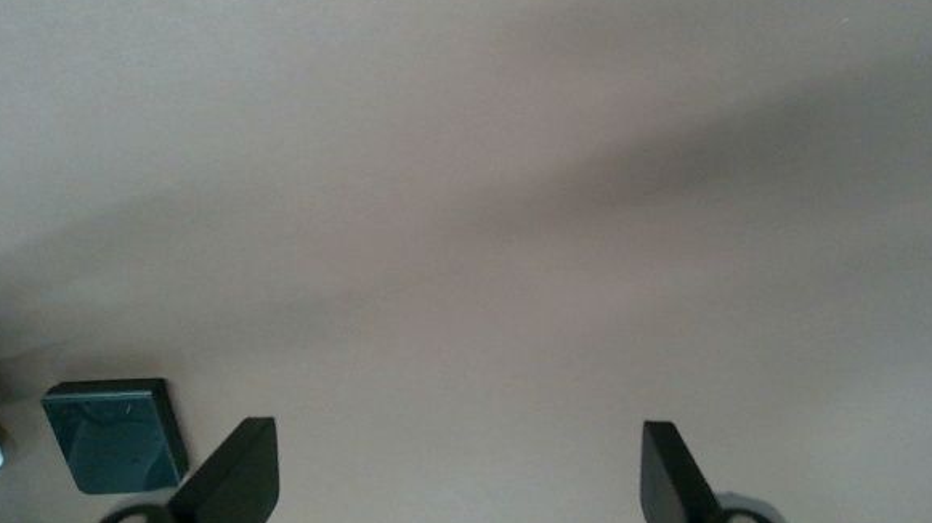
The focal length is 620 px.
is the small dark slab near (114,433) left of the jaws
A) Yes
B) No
A
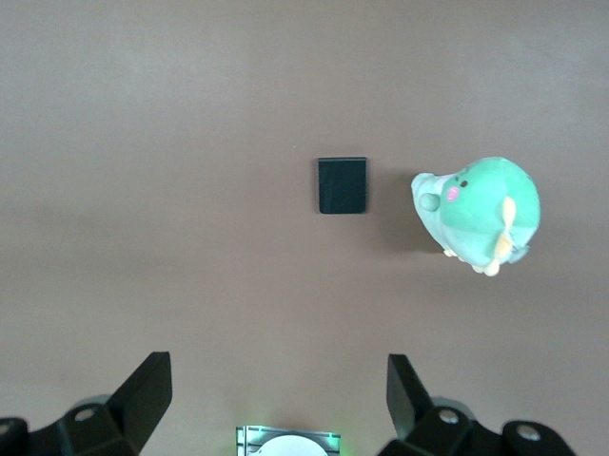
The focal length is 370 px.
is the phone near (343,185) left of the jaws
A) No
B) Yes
A
